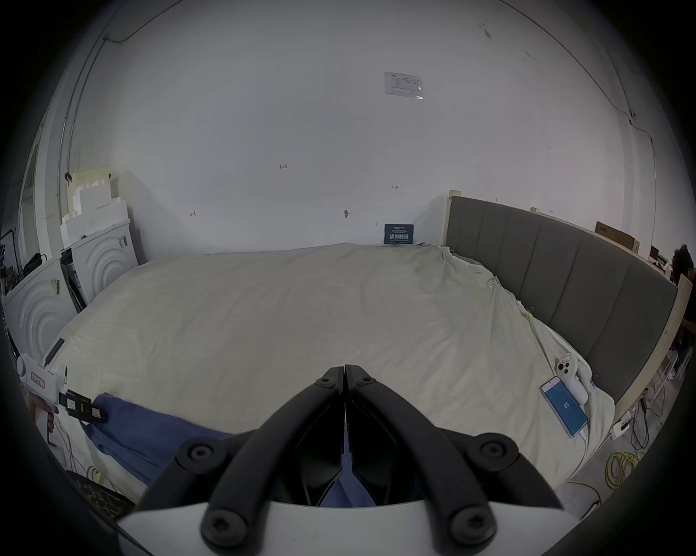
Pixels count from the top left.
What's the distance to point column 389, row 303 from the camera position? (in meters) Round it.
0.59 meters
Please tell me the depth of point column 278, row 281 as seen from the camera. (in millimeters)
719 millimeters
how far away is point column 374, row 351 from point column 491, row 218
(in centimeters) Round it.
70 centimeters
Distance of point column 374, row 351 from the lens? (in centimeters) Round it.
43 centimeters
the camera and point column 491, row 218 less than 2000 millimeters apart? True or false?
true
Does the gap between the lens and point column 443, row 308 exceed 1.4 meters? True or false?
false
